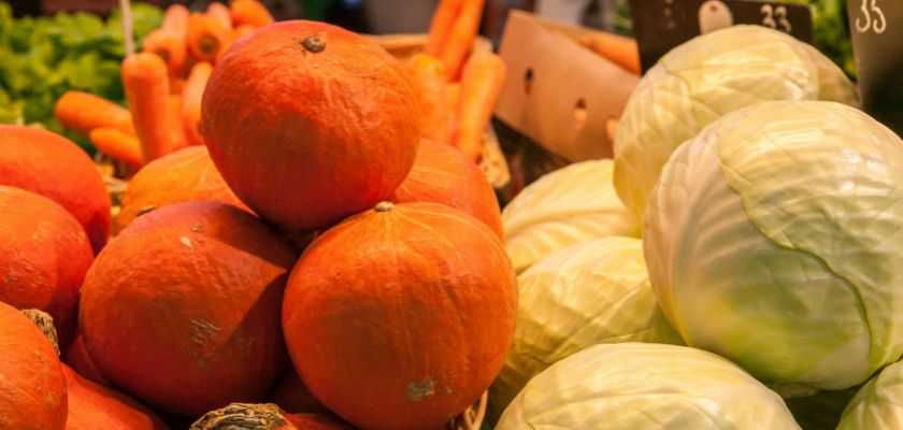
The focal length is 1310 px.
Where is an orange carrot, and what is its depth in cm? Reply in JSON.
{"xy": [148, 103], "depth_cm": 136.1}
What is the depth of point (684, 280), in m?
0.901
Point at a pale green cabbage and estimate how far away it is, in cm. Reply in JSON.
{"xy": [713, 95], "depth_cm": 101.8}
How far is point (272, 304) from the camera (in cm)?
91.5
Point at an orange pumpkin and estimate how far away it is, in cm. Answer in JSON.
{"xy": [309, 124], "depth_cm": 88.7}
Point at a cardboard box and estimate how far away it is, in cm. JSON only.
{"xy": [560, 87], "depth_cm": 150.7}
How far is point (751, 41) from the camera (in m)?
1.046
